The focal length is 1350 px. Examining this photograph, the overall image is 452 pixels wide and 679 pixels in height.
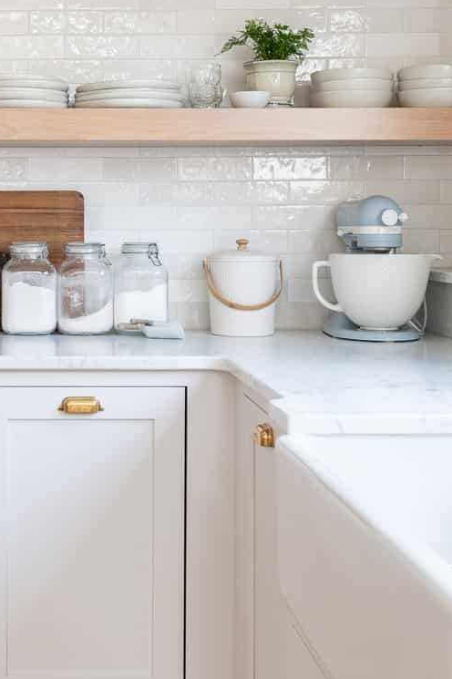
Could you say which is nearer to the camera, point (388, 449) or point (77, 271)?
point (388, 449)

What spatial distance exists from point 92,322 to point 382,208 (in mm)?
778

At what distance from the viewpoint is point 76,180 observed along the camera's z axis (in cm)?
365

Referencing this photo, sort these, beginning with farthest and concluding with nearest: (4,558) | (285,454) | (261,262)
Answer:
(261,262) > (4,558) > (285,454)

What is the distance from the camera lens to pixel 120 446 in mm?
2926

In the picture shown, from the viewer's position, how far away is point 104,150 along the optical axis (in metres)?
3.66

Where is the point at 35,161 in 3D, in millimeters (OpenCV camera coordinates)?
(-512, -477, 3645)

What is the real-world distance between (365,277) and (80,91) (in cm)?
86

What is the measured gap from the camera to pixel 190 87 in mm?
3542

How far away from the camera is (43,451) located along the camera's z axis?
9.55 ft

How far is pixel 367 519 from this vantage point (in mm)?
1285

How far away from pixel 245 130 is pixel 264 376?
1035mm

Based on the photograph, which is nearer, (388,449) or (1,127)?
(388,449)

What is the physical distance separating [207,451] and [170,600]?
1.11ft

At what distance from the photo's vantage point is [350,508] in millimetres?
1352

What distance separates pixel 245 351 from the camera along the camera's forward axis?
3.07 meters

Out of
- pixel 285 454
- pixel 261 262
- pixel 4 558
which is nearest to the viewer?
pixel 285 454

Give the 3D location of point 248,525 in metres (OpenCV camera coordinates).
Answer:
(0.05, 0.38, 2.71)

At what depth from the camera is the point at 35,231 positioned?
3.61 m

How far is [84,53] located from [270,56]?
515 mm

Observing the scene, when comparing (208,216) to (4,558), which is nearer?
(4,558)

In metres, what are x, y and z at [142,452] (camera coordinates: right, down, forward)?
(-0.18, 0.25, 2.93)

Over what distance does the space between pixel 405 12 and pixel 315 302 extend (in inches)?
32.0
